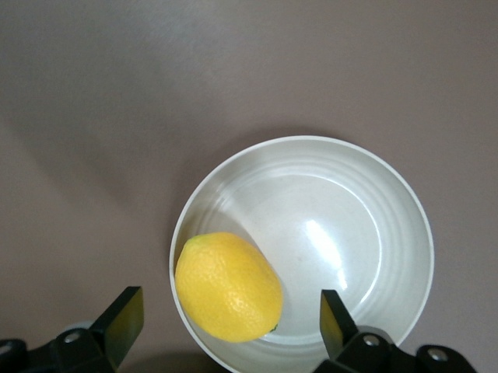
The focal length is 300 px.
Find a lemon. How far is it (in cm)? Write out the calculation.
Pixel: (229, 289)
Edge pixels: (201, 235), (253, 339)
Size in pixels = √((253 - 201)² + (339 - 235)²) = 116 px
Actual size ≈ 7.6 cm
Distance from the camera = focal length × actual size / size in pixels = 300 × 7.6 / 116 = 19.7 cm
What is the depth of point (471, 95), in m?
0.235
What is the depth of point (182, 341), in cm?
25.7
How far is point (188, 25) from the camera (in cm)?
22.5
